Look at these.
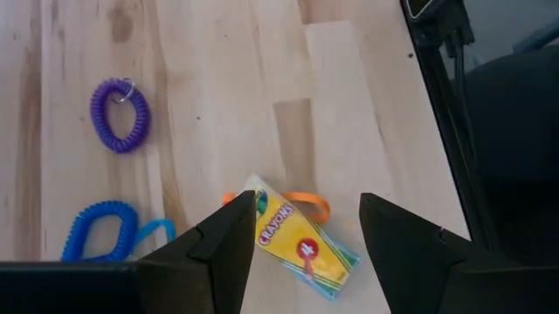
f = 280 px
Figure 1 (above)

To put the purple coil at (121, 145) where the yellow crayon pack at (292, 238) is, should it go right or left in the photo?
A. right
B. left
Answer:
A. right
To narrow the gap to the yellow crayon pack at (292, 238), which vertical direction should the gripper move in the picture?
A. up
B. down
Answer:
B. down
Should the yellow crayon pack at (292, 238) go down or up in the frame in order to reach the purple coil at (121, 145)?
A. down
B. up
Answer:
B. up
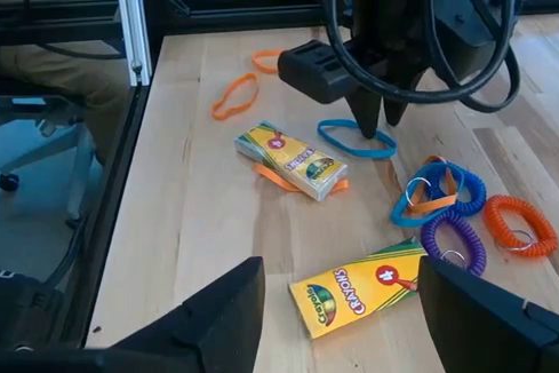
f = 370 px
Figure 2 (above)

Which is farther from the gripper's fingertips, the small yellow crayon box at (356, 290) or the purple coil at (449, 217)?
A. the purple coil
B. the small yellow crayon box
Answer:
A. the purple coil
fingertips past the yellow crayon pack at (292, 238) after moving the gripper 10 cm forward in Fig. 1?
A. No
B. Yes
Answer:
B. Yes
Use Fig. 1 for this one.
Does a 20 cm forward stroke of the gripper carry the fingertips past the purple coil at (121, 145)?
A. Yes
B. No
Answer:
A. Yes
